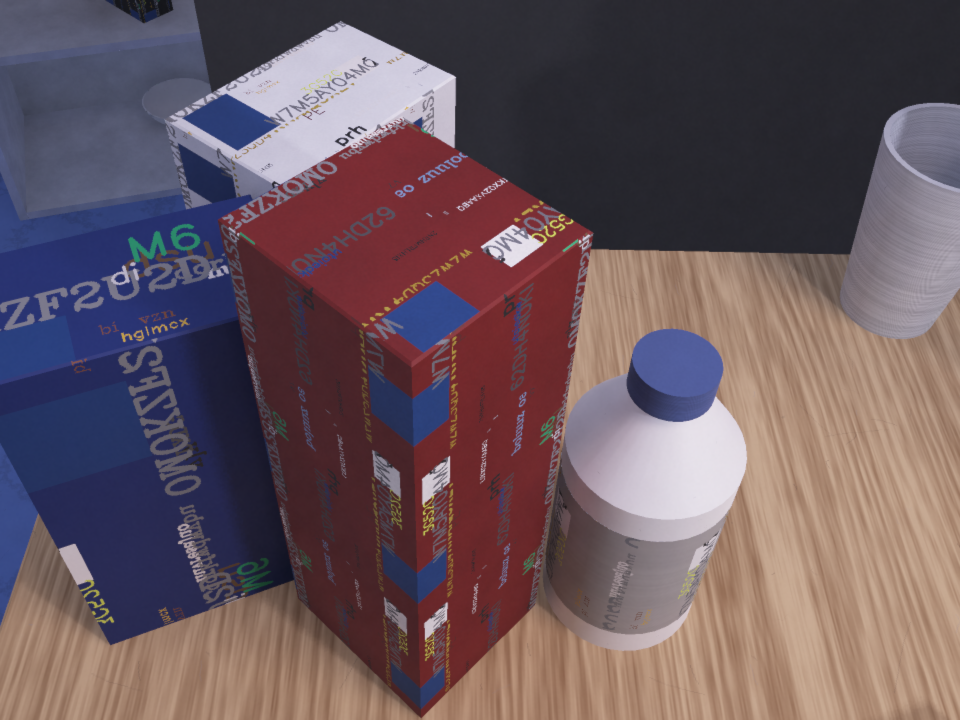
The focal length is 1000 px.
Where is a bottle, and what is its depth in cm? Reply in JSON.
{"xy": [642, 494], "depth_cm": 33.8}
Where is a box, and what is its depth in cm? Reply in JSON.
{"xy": [410, 393], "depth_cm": 24.2}
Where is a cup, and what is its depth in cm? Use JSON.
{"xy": [908, 226], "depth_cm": 48.0}
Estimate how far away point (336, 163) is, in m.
0.284
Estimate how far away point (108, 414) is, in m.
0.314
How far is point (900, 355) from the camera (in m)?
0.531
